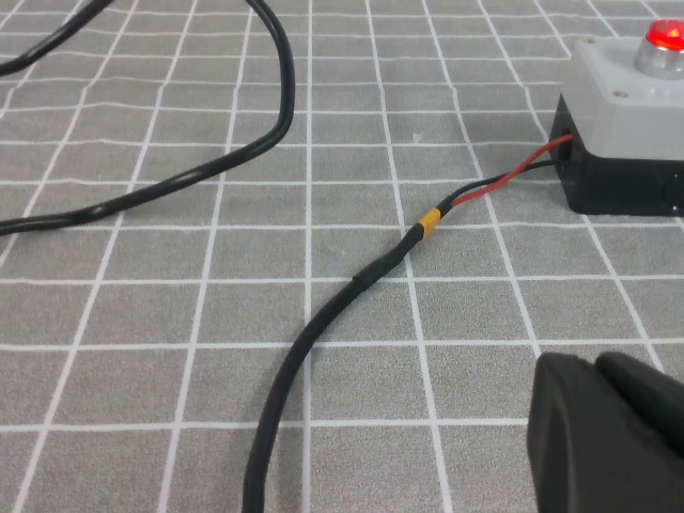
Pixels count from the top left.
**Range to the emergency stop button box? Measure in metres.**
0.302

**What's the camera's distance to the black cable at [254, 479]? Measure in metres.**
0.224

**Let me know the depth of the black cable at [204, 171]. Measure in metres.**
0.328

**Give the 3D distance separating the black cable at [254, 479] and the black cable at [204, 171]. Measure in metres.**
0.165

